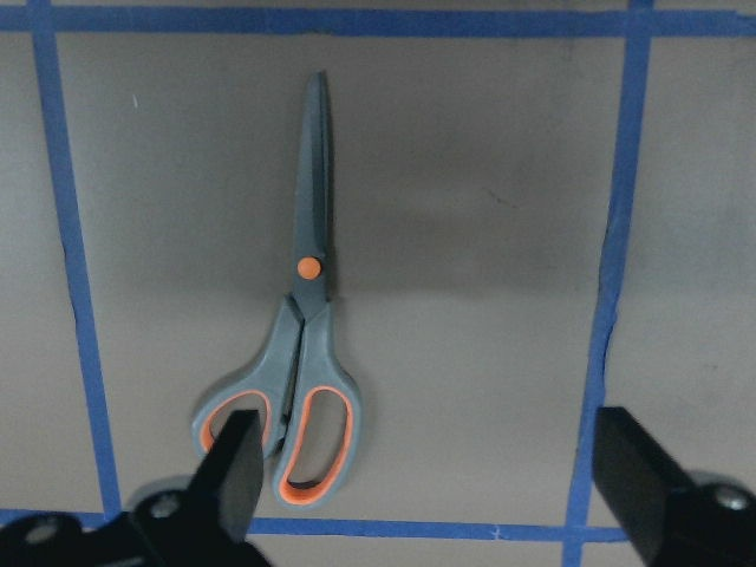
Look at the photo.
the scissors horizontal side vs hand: Left.
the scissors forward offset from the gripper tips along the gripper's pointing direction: 3 inches.
